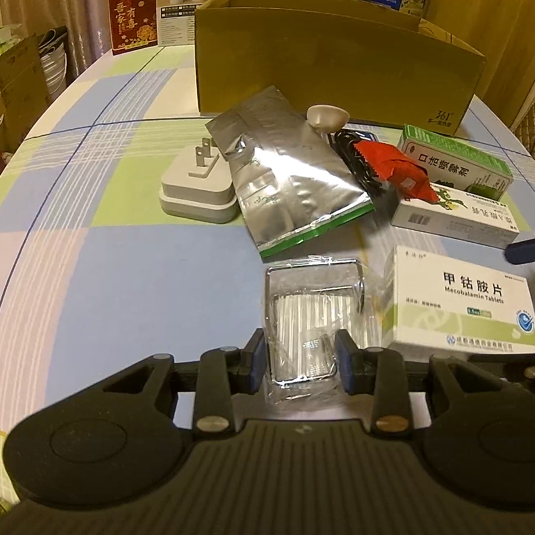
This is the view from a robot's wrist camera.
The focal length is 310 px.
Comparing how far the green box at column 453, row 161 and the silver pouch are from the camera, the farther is the green box.
